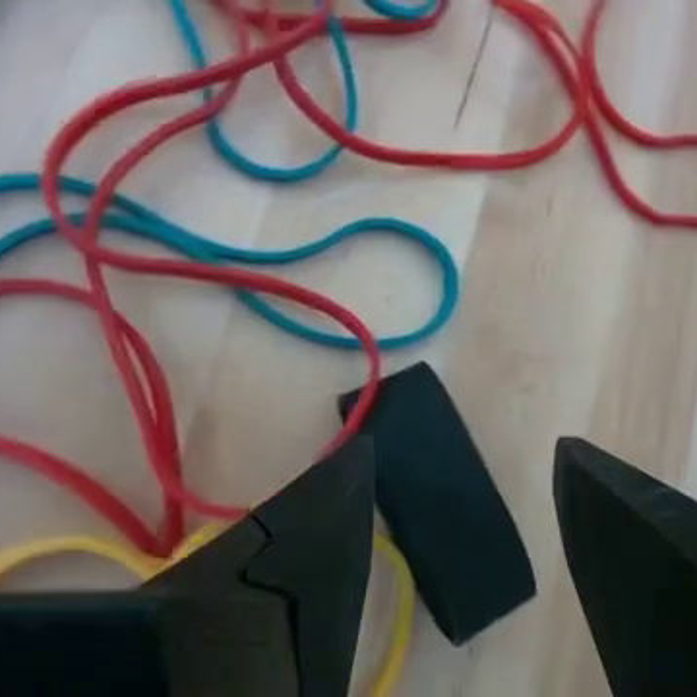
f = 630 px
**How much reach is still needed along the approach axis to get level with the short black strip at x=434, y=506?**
About 6mm along the axis.

